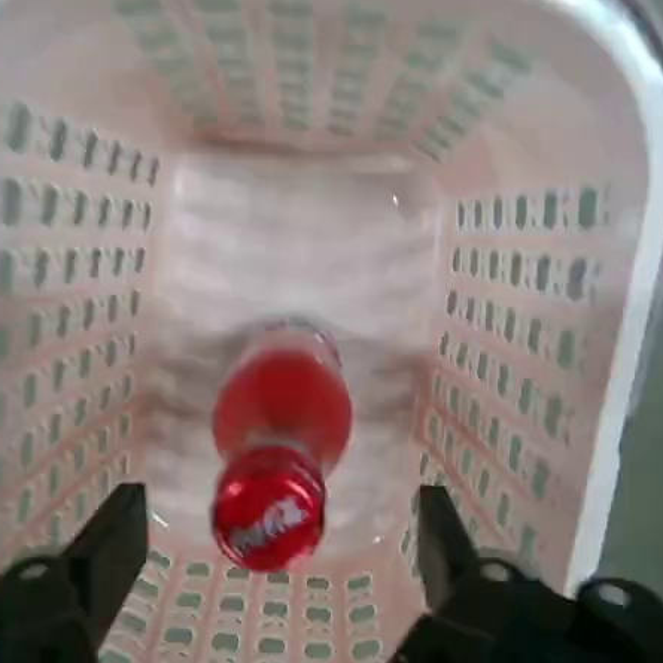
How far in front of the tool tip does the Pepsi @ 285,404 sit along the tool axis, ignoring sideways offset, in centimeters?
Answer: 3.3 centimetres.
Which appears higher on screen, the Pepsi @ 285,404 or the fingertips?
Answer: The Pepsi @ 285,404 is higher in the photo.
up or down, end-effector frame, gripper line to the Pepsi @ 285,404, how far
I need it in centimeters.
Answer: Moving 1.8 centimetres up aligns it.
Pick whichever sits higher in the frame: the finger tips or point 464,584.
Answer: The finger tips are higher in the frame.
